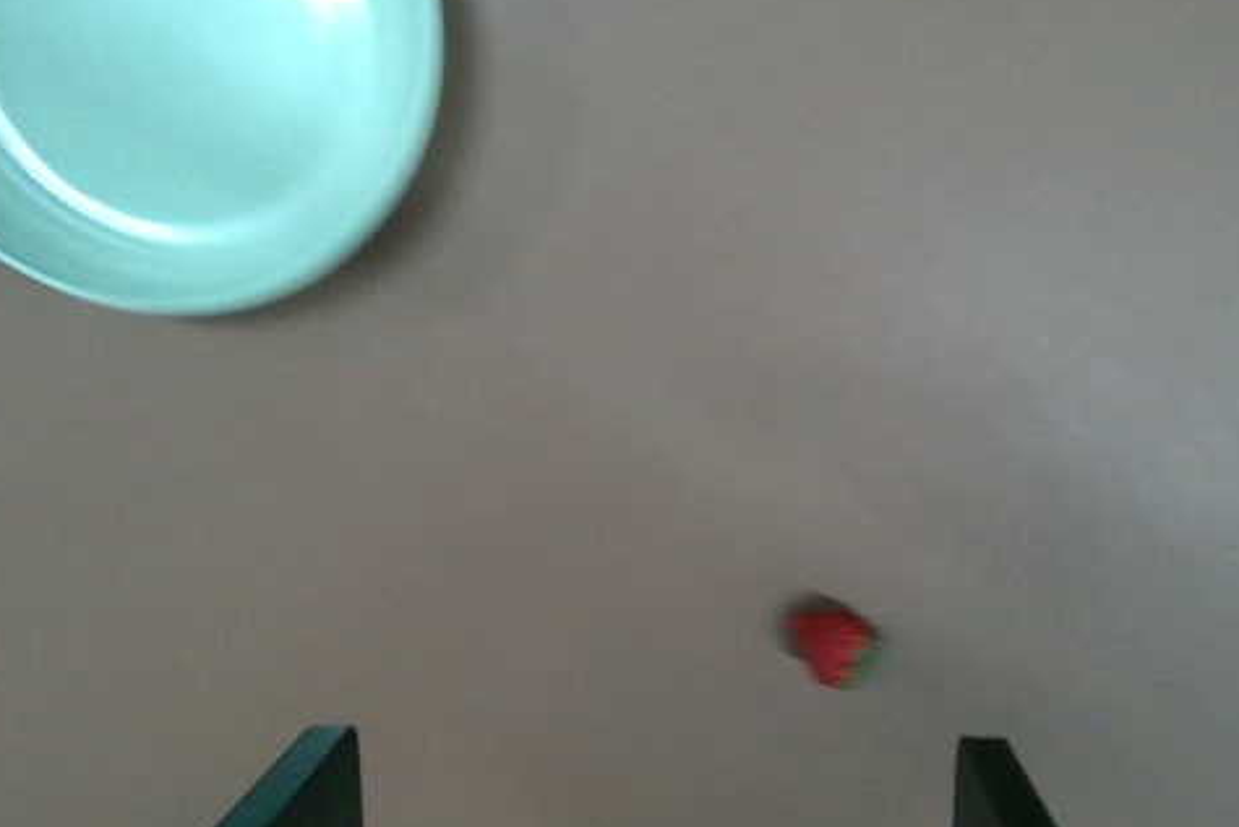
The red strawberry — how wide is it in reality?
3.9 cm.
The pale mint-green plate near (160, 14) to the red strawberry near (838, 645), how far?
34.2 cm.
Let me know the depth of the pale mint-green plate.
35.4 cm.
